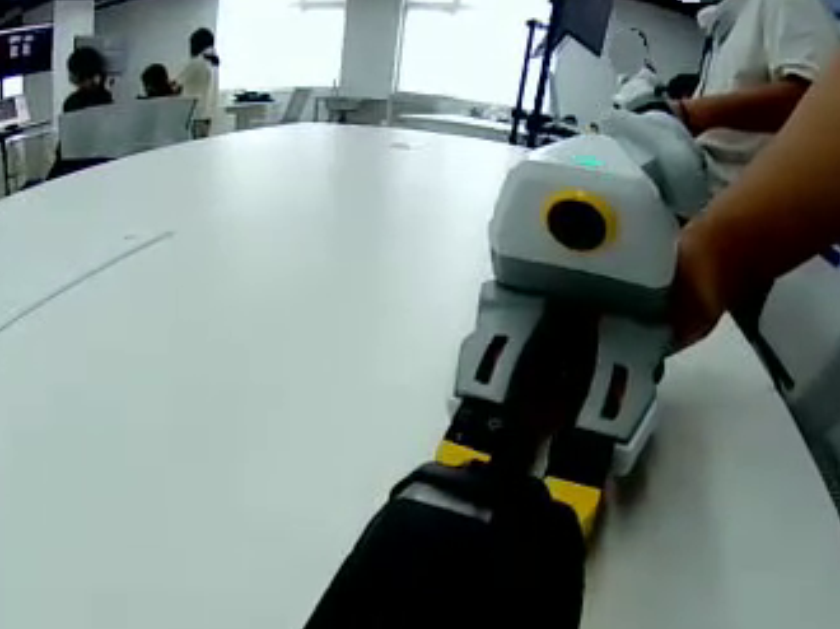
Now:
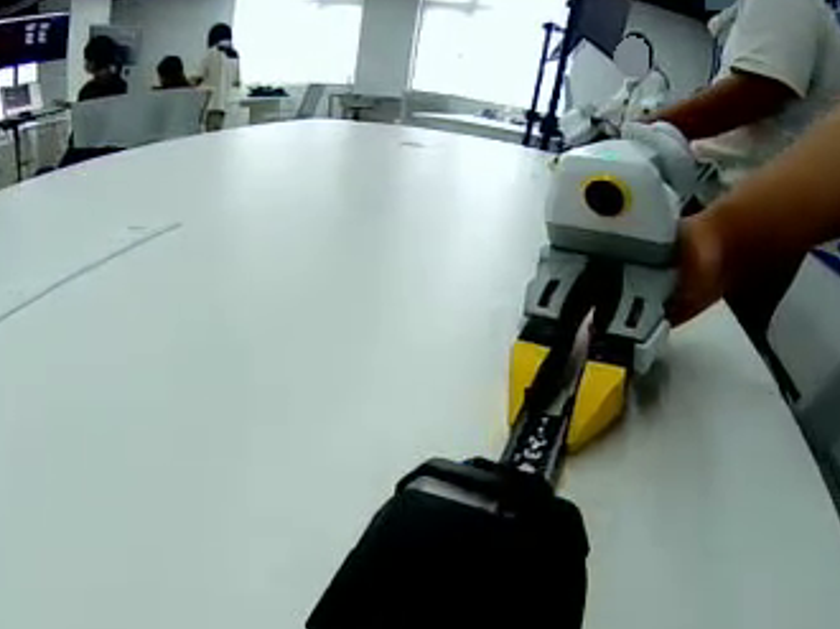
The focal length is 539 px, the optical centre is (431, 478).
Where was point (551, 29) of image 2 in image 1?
[534, 26]
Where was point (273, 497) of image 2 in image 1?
[268, 504]
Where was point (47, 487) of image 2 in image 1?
[43, 500]
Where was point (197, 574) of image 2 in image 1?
[194, 582]
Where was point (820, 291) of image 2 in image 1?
[811, 277]
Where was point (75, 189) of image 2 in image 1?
[64, 201]
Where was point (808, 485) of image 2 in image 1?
[803, 475]
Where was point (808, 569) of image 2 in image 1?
[805, 559]
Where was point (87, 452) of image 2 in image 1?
[83, 464]
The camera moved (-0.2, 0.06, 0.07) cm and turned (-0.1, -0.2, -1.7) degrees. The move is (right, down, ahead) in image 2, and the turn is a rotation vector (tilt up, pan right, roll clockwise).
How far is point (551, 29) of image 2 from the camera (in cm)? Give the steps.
Same point in image 1: (534, 26)
Lens distortion: too large to triangulate
Depth by eye: about 218.4 cm
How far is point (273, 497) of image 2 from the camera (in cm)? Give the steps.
Same point in image 1: (268, 504)
Lens distortion: small
Without the rotation = (268, 504) rotated by (0.1, 0.2, 1.7) degrees = (269, 498)
Shift in x = 269 - 273 = -4 px, too small to triangulate
Depth by eye: about 20.4 cm
